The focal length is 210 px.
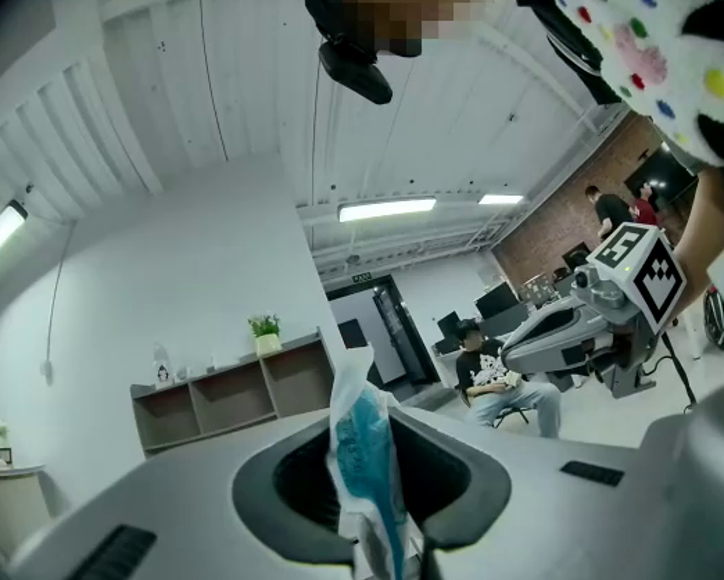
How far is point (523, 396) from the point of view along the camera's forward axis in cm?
100.3

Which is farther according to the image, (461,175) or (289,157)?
(461,175)

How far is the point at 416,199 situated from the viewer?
2161 mm

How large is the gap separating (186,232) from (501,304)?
2.925 m

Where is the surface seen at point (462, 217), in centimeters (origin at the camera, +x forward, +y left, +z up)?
(358.9, -185.6, 138.8)

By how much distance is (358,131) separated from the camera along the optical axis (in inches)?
65.63

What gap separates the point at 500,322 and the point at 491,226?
3.125 m

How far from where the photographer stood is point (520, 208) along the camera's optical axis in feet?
12.873

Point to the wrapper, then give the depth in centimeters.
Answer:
[361,464], 7.1 centimeters

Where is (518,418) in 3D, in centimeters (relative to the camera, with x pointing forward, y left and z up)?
(150.4, -150.3, -122.5)

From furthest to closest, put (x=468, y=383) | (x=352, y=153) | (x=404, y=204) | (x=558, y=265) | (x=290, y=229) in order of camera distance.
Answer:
(x=558, y=265), (x=404, y=204), (x=352, y=153), (x=468, y=383), (x=290, y=229)

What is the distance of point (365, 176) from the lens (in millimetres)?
2174

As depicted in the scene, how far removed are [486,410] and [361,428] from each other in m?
1.480

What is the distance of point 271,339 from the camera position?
2.601 feet

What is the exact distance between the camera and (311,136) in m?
1.565

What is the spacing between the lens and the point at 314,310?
101.0 centimetres

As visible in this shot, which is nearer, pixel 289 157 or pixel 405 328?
pixel 289 157

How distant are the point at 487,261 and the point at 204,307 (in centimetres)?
558.5
